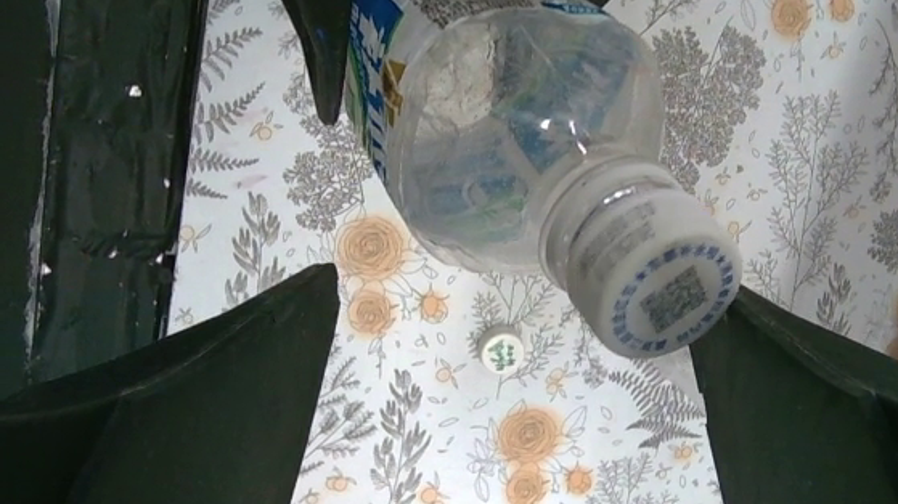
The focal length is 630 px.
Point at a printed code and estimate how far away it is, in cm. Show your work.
Pixel: (683, 294)
Edge pixels: (649, 318), (700, 283)
Apparent size = sqrt((700 - 649)**2 + (318 - 283)**2) = 62 px
Physical size ~ 1.1 cm
Distance = focal length * physical size / apparent size = 630 * 1.1 / 62 = 11.2 cm
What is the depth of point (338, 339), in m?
0.391
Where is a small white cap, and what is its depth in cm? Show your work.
Pixel: (502, 350)
Edge pixels: (484, 332), (518, 366)
Apparent size = sqrt((518 - 484)**2 + (366 - 332)**2) = 48 px
Physical size ~ 3.2 cm
Distance = focal length * physical size / apparent size = 630 * 3.2 / 48 = 42.0 cm
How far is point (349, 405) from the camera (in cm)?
40.1
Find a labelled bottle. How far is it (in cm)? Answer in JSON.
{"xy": [505, 105], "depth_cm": 13.3}
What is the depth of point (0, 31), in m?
0.320
